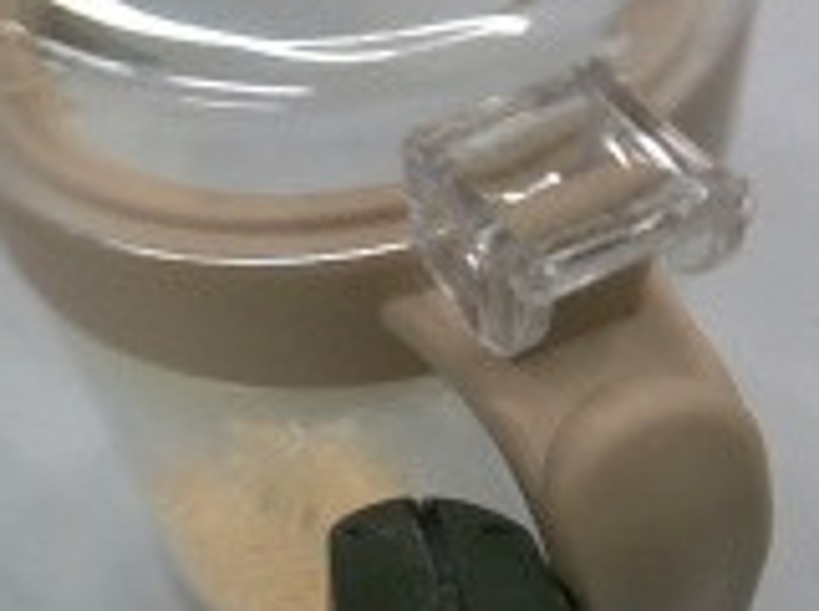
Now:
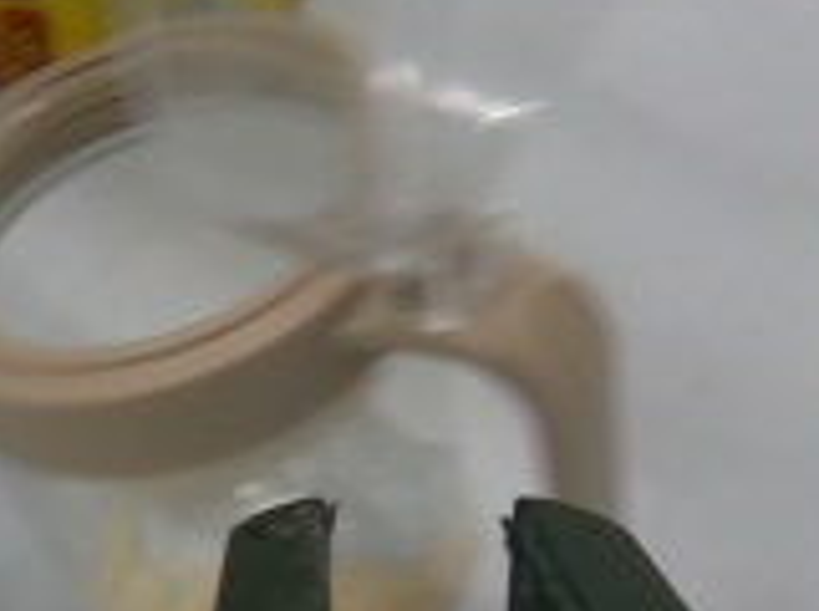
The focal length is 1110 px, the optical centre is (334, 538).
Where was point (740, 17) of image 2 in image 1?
out of view
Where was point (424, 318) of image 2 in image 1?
moved
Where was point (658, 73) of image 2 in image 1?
out of view
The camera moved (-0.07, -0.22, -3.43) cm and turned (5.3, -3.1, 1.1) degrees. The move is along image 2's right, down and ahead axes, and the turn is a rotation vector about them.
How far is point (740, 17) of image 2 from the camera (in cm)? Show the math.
In image 1: out of view, so can't triangulate
Estimated depth ≈ 30.0 cm
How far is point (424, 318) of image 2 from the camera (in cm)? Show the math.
In image 1: it moved, so can't triangulate
Estimated depth ≈ 13.0 cm
